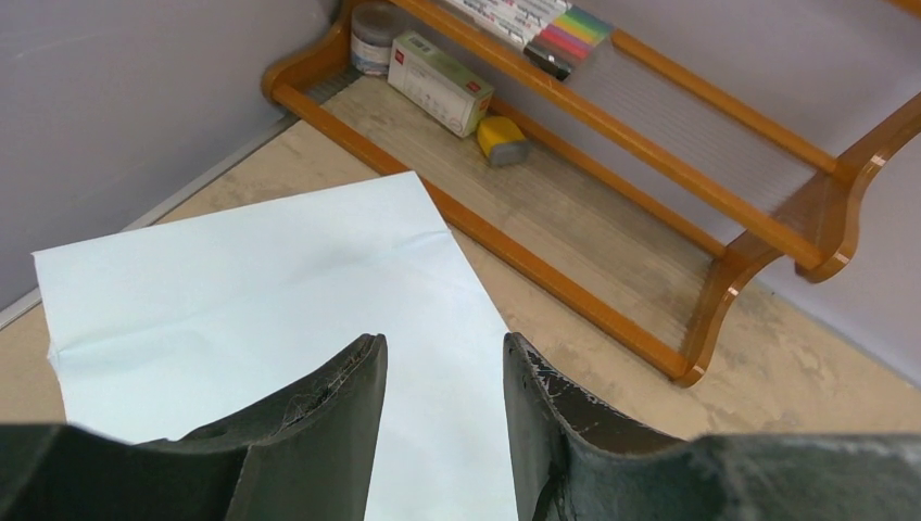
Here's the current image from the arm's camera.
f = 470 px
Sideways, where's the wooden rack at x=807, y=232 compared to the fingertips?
right 25.9 centimetres
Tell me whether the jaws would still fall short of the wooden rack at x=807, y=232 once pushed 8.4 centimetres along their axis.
yes
